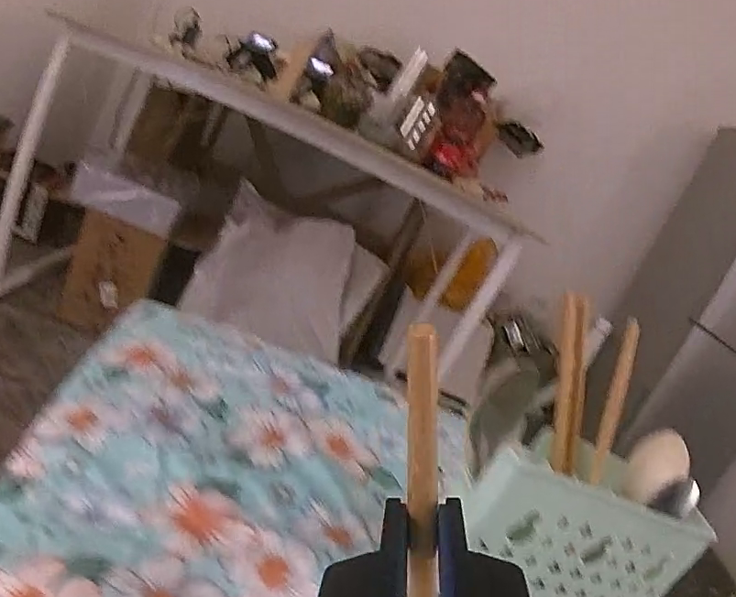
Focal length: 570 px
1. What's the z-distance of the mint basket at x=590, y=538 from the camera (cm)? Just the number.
29.4
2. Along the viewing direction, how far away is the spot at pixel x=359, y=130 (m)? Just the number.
1.364
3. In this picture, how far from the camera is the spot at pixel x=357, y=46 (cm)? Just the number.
219.3
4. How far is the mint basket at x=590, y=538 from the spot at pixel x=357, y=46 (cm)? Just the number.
225.5
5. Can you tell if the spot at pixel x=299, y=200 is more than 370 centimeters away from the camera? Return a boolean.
False
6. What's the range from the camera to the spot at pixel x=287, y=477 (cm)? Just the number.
36.7
